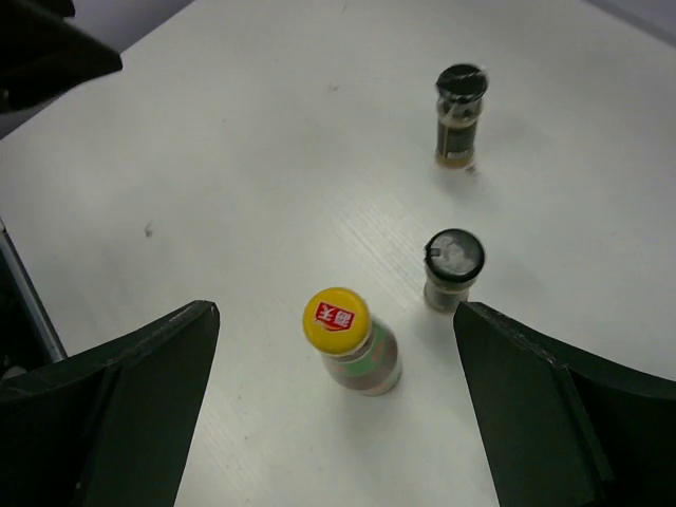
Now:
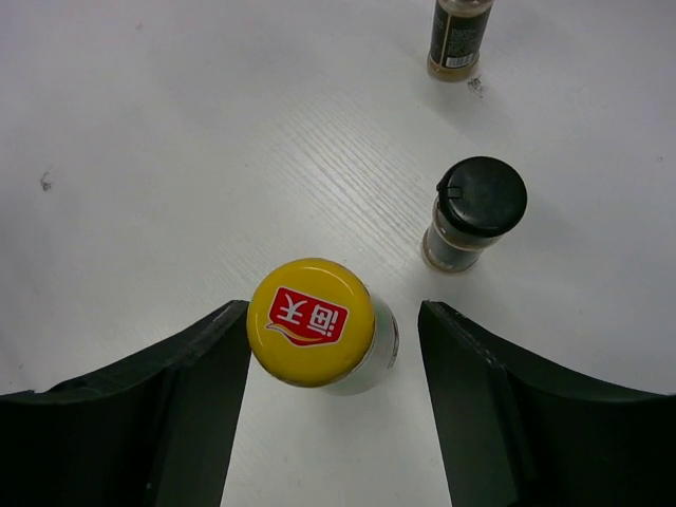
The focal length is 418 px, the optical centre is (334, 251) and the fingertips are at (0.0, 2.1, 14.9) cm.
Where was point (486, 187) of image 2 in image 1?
[457, 249]
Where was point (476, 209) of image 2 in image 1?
[451, 263]
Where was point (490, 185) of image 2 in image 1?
[459, 248]
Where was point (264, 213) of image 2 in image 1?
[307, 261]
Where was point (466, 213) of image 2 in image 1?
[444, 266]
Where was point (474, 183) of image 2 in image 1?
[449, 246]
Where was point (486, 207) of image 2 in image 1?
[457, 262]
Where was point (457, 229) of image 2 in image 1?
[439, 277]
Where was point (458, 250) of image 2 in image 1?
[444, 294]
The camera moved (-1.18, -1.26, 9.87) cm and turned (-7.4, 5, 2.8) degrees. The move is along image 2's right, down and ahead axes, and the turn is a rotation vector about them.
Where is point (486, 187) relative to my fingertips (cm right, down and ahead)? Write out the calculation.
Same point in image 1: (457, 249)
Lens distortion: small
Without the rotation = (457, 249) rotated by (7.4, -5, -2.8) degrees = (418, 190)
Parallax in x = 418 - 486 = -68 px
Pixels from centre = 418 - 334 = 84 px
Depth = (focal length × move right - pixels from centre × move ahead) / parallax = (418 × (-1.18) - 84 × 9.87) / (-68) = (-493.24 - 829.08) / (-68) = -1322.32 / (-68) = 19.4 cm
Right of the camera = (x - centre x) × depth / focal length = (486 - 334) × 19.4 / 418 = 7.1 cm
Down from the camera = (y - centre y) × depth / focal length = (187 - 251) × 19.4 / 418 = -3.0 cm
From the fingertips = (right, down, depth) - fingertips = (7.1, -3.0, 19.4) - (0.0, 2.1, 14.9) = (7.1, -5.1, 4.5) cm
Between the fingers? no
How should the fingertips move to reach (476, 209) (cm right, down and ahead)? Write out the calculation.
Same point in image 1: (451, 263)
Lens distortion: small
Without the rotation = (451, 263) rotated by (7.4, -5, -2.8) degrees = (412, 204)
Parallax in x = 412 - 476 = -64 px
Pixels from centre = 412 - 334 = 78 px
Depth = (focal length × move right - pixels from centre × move ahead) / parallax = (418 × (-1.18) - 78 × 9.87) / (-64) = (-493.24 - 769.86) / (-64) = -1263.1 / (-64) = 19.7 cm
Right of the camera = (x - centre x) × depth / focal length = (476 - 334) × 19.7 / 418 = 6.7 cm
Down from the camera = (y - centre y) × depth / focal length = (209 - 251) × 19.7 / 418 = -2.0 cm
From the fingertips = (right, down, depth) - fingertips = (6.7, -2.0, 19.7) - (0.0, 2.1, 14.9) = (6.7, -4.1, 4.8) cm
Between the fingers? no
